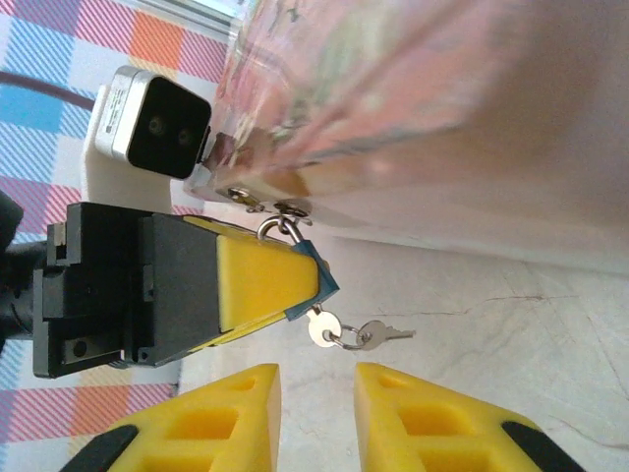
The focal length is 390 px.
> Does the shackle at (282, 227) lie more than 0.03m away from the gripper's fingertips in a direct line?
yes
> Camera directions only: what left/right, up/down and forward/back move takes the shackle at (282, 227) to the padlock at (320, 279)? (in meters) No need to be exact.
right 0.02m / down 0.02m / back 0.01m
